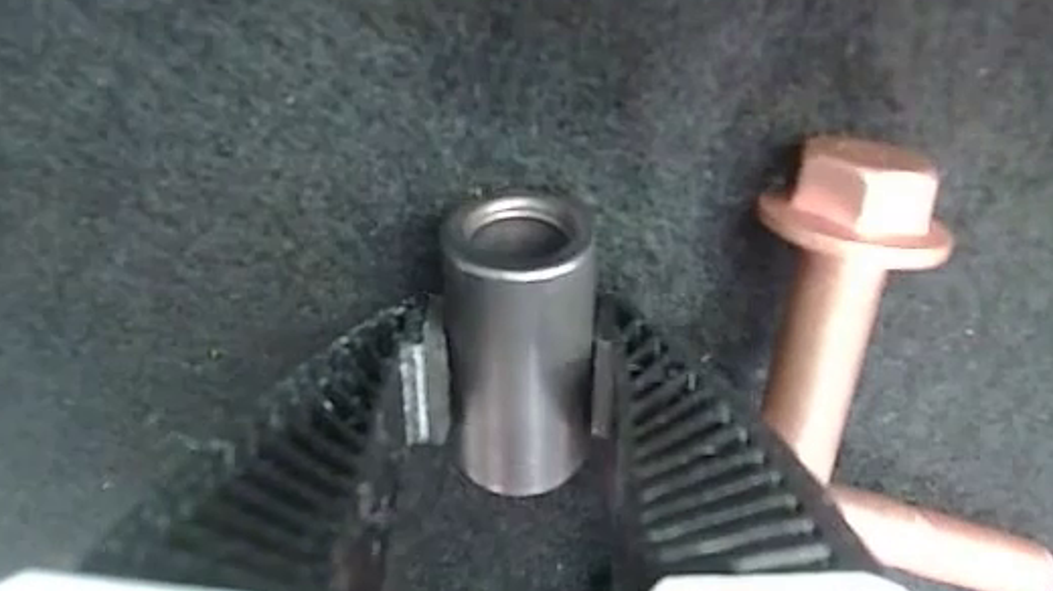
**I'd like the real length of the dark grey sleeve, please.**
~4.0 cm.

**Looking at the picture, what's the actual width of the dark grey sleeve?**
~1.7 cm.

